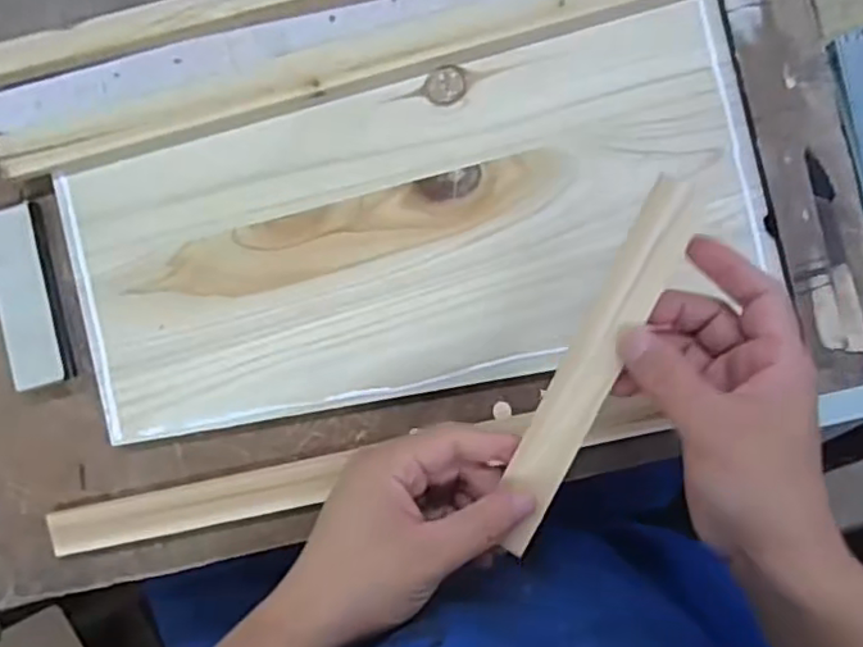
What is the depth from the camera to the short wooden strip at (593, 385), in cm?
36.1
